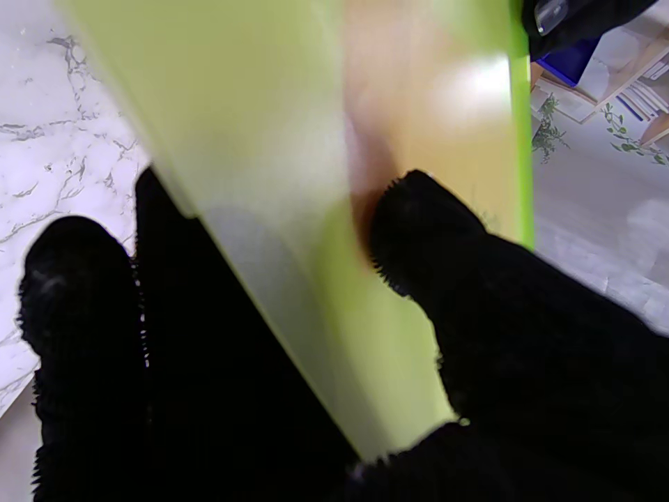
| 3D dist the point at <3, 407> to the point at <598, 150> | 112 centimetres |
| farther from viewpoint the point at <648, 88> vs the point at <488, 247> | the point at <648, 88> |
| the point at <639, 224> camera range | 79 centimetres |
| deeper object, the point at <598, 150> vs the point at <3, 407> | the point at <598, 150> |
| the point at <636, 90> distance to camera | 90 centimetres |
